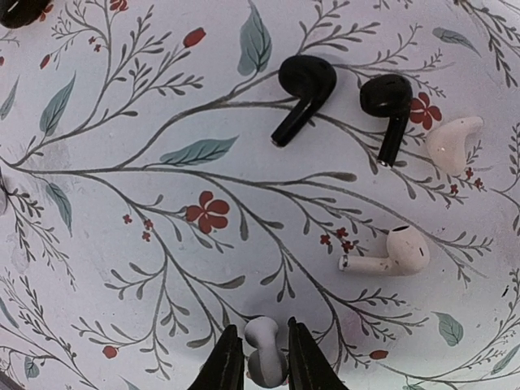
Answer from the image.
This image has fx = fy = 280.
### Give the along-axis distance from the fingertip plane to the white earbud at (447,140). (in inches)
0.5

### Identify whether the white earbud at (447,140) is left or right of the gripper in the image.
right

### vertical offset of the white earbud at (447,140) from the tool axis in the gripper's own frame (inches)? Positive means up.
2.8

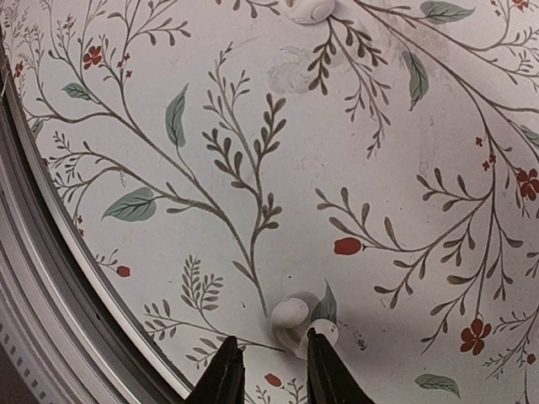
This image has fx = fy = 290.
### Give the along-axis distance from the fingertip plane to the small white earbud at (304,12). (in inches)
2.3

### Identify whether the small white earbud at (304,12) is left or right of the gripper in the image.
right

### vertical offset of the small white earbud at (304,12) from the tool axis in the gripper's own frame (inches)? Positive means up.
4.5

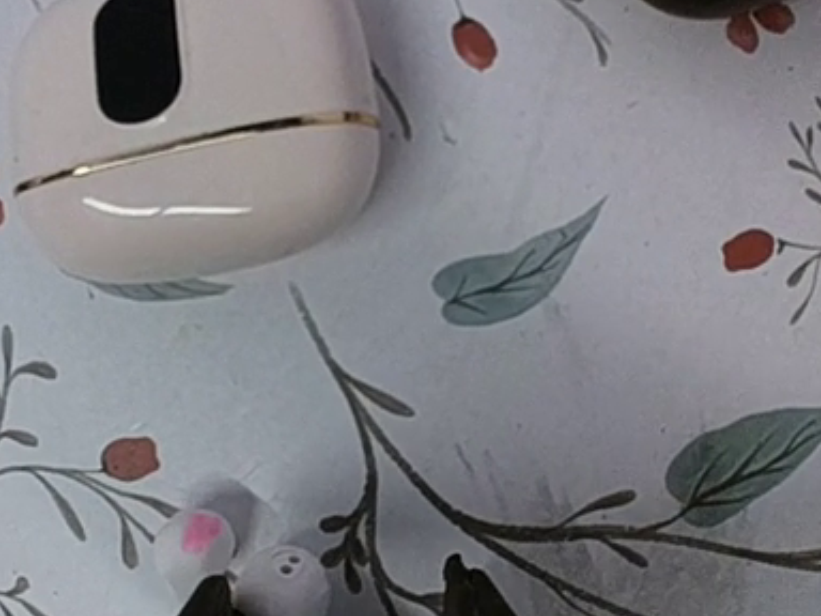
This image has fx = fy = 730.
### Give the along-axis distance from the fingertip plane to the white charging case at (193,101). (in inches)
0.9

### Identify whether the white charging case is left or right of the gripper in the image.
left

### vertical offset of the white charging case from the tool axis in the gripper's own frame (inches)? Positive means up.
2.5

